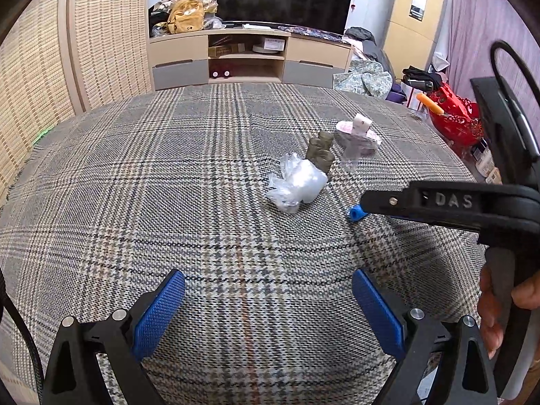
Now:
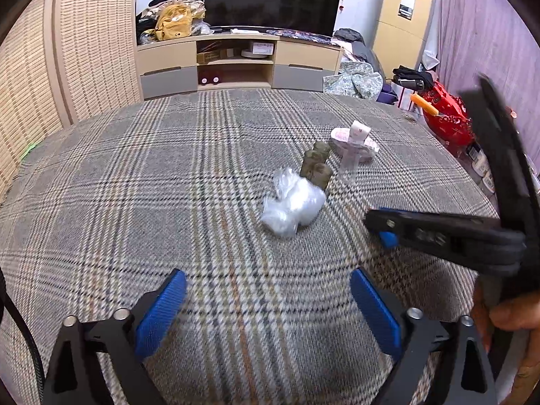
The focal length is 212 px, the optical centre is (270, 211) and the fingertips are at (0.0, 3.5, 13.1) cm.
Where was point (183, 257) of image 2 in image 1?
[192, 230]
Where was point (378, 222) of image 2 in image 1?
[378, 202]
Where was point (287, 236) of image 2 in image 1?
[290, 212]
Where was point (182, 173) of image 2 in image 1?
[195, 156]
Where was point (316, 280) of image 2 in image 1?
[316, 256]
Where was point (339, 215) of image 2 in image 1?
[339, 199]
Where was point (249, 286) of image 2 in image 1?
[253, 258]
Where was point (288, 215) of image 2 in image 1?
[291, 191]
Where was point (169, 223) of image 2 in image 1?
[181, 200]
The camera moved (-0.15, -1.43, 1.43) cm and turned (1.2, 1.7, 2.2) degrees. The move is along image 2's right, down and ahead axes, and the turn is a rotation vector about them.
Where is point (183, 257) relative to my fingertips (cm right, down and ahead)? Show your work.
Match in image 1: (192, 230)
Lens distortion: too large to triangulate
Estimated depth ≈ 15.2 cm
Right of the camera ≈ -6.7 cm
Down from the camera ≈ 3.5 cm
Offset = (right, down, depth) - fingertips = (-6.7, 3.5, 15.2) - (0.0, 3.5, 13.1) = (-6.7, 0.0, 2.1) cm
Between the fingers? no
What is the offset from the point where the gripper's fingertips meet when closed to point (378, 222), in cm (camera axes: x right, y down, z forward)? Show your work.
Match in image 1: (378, 202)
Lens distortion: too large to triangulate
Estimated depth ≈ 16.6 cm
Right of the camera ≈ 9.3 cm
Down from the camera ≈ 0.9 cm
Offset = (right, down, depth) - fingertips = (9.3, 0.9, 16.6) - (0.0, 3.5, 13.1) = (9.3, -2.6, 3.5) cm
Between the fingers? no
